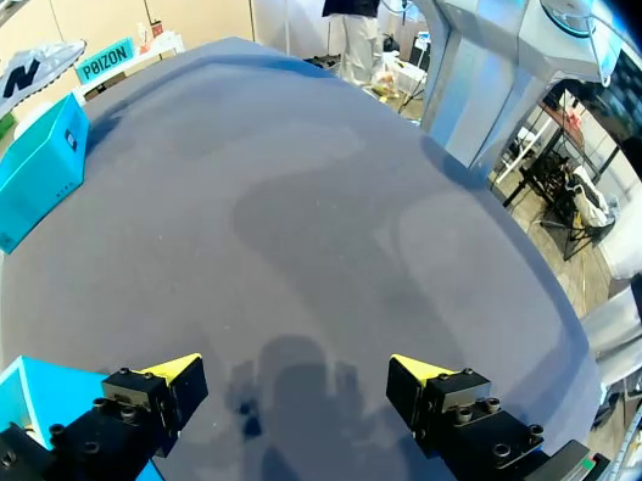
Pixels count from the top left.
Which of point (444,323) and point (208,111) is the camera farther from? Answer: point (208,111)
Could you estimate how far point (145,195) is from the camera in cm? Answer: 33.9
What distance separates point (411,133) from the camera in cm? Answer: 45.1
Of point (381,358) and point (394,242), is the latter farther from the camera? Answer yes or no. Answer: yes
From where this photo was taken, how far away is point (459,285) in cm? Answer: 29.7
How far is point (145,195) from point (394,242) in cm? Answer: 38.0
